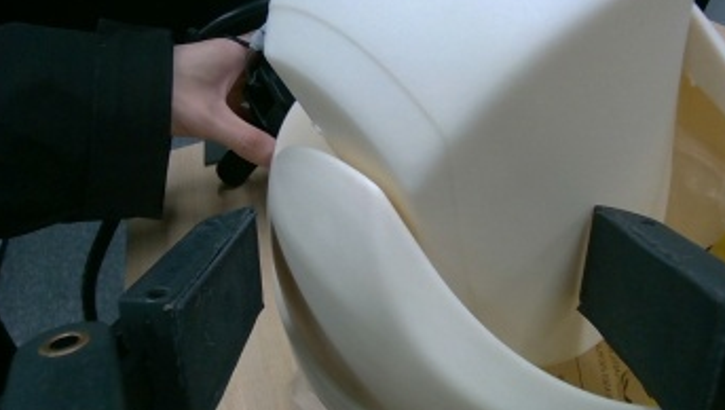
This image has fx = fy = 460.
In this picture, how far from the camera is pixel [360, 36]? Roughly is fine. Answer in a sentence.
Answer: Pixel [360, 36] sits 8 cm from the camera.
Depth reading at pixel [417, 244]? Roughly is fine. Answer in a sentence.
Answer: Pixel [417, 244] lies at roughly 8 cm from the camera.
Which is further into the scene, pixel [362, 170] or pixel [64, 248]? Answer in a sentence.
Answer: For pixel [362, 170] versus pixel [64, 248], the deeper object is pixel [64, 248].
